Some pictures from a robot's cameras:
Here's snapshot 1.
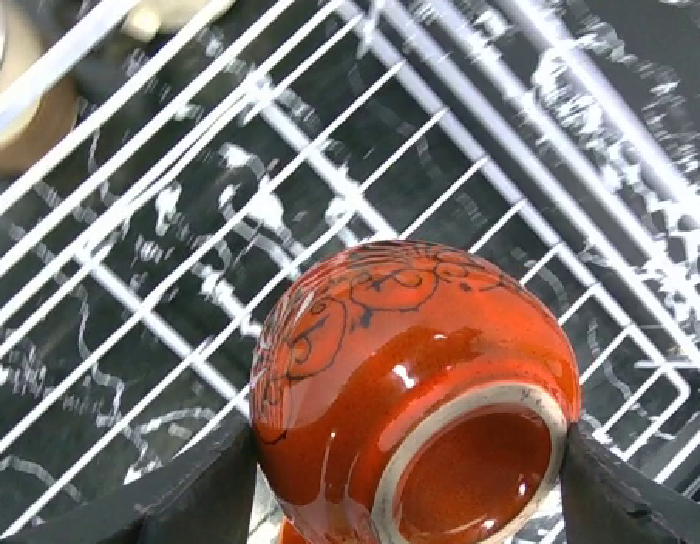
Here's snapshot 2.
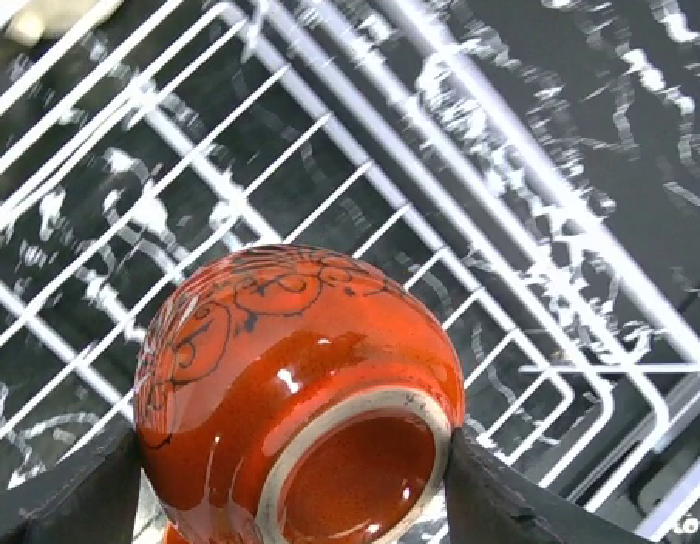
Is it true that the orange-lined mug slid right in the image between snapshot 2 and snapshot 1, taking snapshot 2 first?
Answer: yes
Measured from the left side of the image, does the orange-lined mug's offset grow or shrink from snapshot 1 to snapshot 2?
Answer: shrink
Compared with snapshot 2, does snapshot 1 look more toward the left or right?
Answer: left
